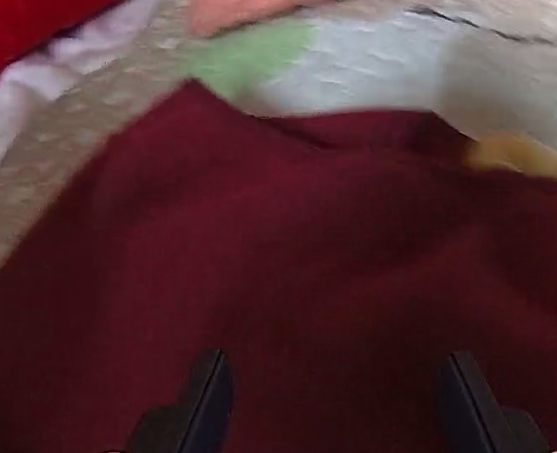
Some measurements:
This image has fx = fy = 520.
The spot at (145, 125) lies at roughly 0.231m from the camera.
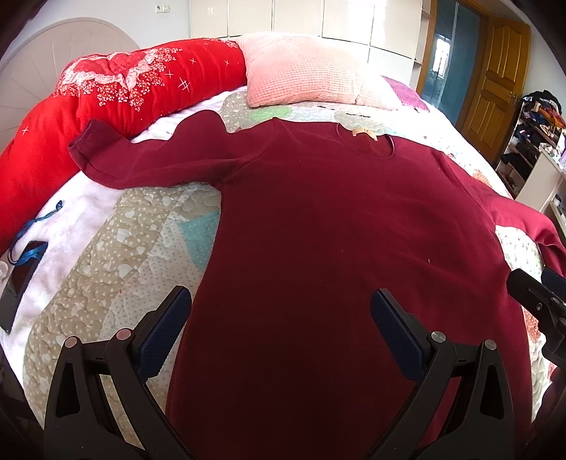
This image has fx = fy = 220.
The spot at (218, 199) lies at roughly 0.229m from the camera.
